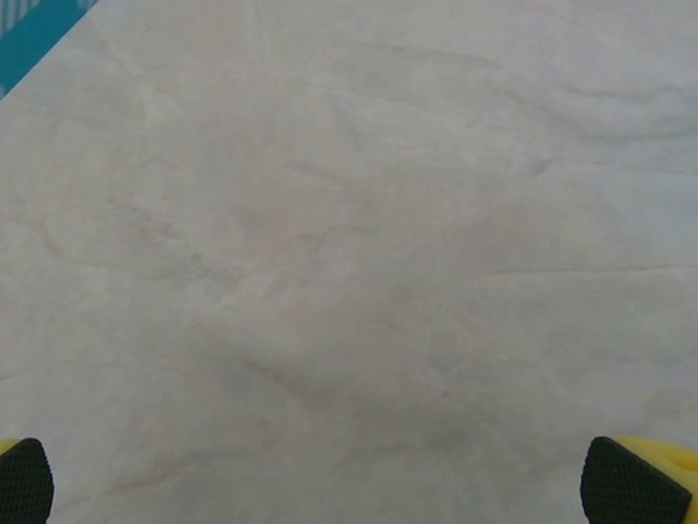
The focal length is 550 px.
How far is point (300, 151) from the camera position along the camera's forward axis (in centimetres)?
22.7

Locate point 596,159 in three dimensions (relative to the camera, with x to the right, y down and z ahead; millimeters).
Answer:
(93, -39, 213)

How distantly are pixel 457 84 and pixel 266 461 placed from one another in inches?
6.86

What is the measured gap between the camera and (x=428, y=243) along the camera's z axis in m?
0.198

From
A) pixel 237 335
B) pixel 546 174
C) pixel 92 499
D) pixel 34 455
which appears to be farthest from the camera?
pixel 546 174

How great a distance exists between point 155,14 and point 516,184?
0.711 ft

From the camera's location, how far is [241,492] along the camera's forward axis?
0.507 feet

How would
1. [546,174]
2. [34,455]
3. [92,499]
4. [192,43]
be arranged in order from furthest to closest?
[192,43] > [546,174] > [92,499] > [34,455]

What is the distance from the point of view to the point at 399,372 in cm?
17.2

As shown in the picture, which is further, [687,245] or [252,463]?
[687,245]

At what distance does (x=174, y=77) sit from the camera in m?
0.261

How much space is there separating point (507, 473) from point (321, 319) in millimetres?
72

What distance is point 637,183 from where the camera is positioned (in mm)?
205

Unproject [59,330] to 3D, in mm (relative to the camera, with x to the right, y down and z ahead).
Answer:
(-104, 25, 188)

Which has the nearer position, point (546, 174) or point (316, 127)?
point (546, 174)

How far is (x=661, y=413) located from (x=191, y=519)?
0.137 meters

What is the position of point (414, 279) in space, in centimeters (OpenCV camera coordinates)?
(2.2, 0.6, 19.0)

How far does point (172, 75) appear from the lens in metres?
0.262

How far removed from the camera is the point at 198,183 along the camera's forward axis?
222mm

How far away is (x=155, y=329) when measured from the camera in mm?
186

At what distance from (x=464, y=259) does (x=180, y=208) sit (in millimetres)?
112

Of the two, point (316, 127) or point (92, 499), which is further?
point (316, 127)

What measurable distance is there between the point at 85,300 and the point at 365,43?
172 mm
